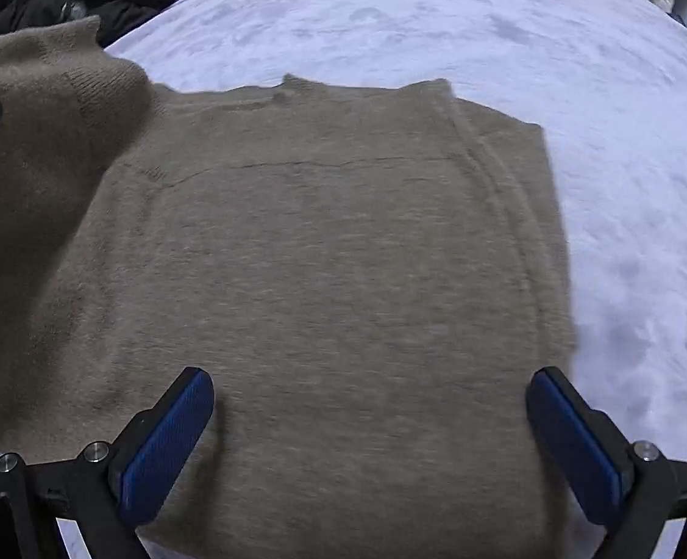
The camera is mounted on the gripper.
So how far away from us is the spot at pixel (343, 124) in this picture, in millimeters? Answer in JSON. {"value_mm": 220}
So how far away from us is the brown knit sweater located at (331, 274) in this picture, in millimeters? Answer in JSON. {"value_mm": 152}
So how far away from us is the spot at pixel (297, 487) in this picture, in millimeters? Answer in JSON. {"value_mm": 111}
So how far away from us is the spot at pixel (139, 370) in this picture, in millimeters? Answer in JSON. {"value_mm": 139}
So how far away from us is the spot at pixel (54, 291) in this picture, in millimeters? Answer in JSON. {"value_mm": 160}
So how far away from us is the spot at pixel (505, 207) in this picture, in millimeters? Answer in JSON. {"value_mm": 160}
